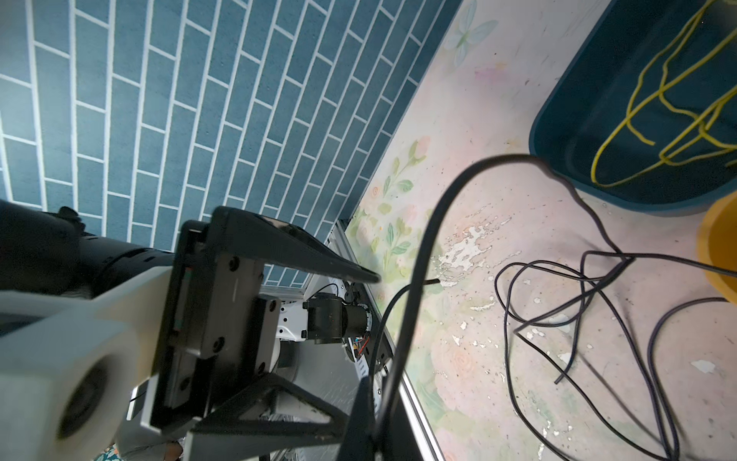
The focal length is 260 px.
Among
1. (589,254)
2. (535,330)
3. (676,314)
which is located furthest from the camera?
(535,330)

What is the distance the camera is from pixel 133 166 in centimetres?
50.9

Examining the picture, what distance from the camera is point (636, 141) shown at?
0.261 m

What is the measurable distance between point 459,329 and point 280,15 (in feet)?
1.918

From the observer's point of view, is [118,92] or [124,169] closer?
[118,92]

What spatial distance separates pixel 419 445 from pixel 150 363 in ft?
1.367

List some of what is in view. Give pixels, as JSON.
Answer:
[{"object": "cord", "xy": [422, 247]}]

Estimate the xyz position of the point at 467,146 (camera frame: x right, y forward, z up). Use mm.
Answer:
(156, 436, 149)

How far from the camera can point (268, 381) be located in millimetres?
171

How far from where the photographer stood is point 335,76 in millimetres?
550

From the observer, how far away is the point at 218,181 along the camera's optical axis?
58.4 centimetres

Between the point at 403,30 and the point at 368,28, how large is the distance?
0.080 meters

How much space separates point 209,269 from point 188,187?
56.7cm

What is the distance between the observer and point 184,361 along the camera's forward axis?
12.8 centimetres

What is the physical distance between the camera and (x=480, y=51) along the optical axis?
0.449 m

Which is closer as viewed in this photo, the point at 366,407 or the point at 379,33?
the point at 366,407

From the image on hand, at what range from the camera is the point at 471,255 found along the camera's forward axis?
1.299 ft

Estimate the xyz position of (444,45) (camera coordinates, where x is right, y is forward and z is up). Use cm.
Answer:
(14.1, 52.6, 37.1)
